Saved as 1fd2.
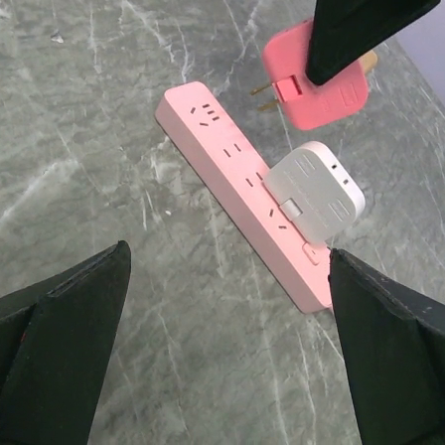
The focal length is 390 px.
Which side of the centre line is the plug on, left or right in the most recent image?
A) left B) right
B) right
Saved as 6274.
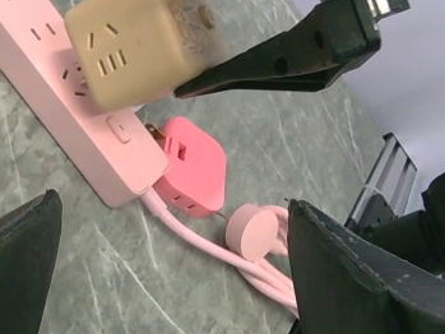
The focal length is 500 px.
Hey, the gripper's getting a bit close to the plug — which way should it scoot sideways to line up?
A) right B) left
B) left
